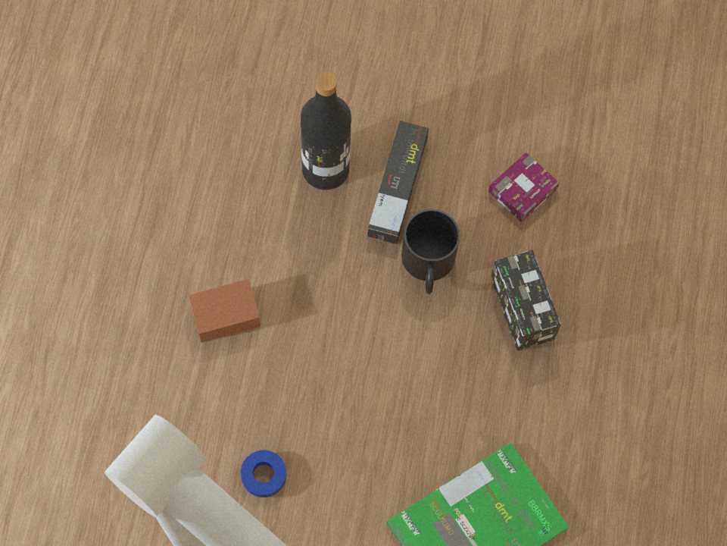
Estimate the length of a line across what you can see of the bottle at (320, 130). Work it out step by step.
Real size: about 7.3 cm
Endpoints: (301, 130), (350, 130)
Apparent size = 350 - 301 = 49 px
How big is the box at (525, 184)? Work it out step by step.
Real size: about 8.9 cm
Endpoints: (504, 206), (542, 168)
Apparent size = sqrt((542 - 504)^2 + (206 - 168)^2) = 54 px
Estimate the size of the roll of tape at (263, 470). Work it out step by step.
Real size: about 7.0 cm
Endpoints: (263, 450), (263, 497)
Apparent size = 497 - 450 = 47 px
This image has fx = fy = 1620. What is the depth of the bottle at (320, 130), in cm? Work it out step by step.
Distance from the camera = focal length * real size / apparent size = 1620 * 7.3 / 49 = 241.3 cm
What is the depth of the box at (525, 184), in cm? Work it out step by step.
Distance from the camera = focal length * real size / apparent size = 1620 * 8.9 / 54 = 267.0 cm
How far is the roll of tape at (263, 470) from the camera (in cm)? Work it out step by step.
Distance from the camera = focal length * real size / apparent size = 1620 * 7.0 / 47 = 241.3 cm
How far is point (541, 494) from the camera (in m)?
2.403
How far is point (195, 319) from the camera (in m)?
2.453
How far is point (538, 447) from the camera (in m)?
2.440
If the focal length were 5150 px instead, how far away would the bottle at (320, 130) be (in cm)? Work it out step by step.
Distance from the camera = focal length * real size / apparent size = 5150 * 7.3 / 49 = 767.2 cm
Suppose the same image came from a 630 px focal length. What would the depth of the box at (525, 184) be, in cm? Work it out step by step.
Distance from the camera = focal length * real size / apparent size = 630 * 8.9 / 54 = 103.8 cm
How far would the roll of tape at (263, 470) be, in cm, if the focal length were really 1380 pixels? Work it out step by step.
Distance from the camera = focal length * real size / apparent size = 1380 * 7.0 / 47 = 205.5 cm
